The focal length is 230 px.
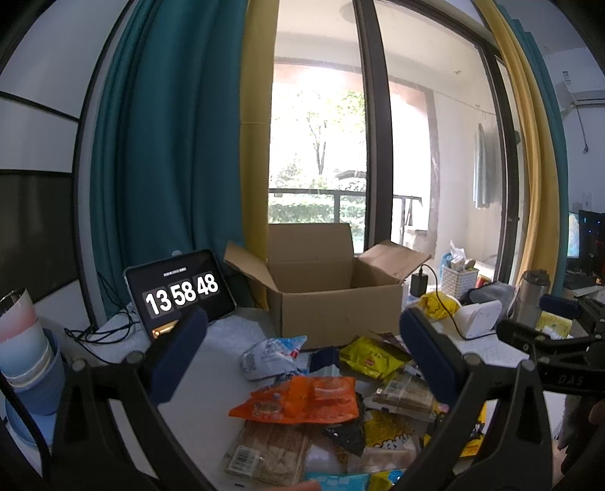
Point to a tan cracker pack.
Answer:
(268, 449)

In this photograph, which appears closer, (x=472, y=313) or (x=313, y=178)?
(x=472, y=313)

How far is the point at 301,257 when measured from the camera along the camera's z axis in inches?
26.54

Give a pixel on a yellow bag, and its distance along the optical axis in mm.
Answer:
[370,357], 345 mm

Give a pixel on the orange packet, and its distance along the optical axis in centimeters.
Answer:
[299,400], 25.4 centimeters

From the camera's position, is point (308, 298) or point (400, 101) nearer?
point (308, 298)

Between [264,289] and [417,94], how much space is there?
3.282 ft

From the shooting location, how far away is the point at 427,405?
0.208 meters

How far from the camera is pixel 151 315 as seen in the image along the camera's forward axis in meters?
0.420

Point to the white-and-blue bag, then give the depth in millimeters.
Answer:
[270, 357], 333 millimeters

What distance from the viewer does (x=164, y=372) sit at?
0.064 metres

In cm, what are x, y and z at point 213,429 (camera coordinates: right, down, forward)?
(-13.0, 27.5, 24.5)

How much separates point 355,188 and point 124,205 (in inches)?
28.49

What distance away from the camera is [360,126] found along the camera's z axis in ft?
2.325

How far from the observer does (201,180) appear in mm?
512

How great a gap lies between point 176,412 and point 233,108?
61.4cm

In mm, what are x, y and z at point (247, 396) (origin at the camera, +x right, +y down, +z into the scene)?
(-91, 258, 325)

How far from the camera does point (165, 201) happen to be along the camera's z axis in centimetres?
49.4

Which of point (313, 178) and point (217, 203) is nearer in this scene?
point (217, 203)

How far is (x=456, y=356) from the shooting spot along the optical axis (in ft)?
0.210

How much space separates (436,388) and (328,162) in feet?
2.462
